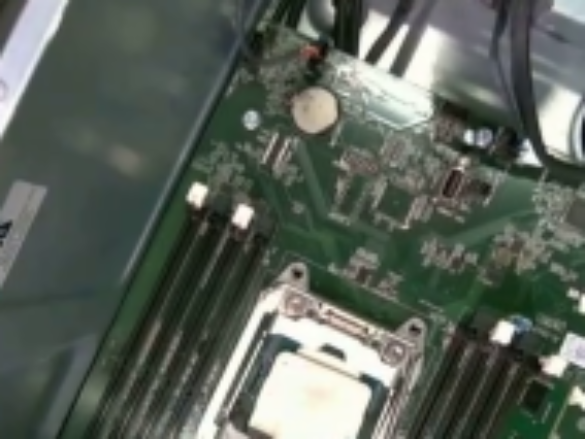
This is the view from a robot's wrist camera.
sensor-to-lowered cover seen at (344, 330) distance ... 242 mm
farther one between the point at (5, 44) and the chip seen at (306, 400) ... The chip seen at (306, 400)
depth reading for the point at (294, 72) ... 257 mm
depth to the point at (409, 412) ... 241 mm
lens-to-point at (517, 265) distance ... 246 mm
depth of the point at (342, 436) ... 235 mm
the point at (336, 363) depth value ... 238 mm
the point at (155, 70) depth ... 185 mm
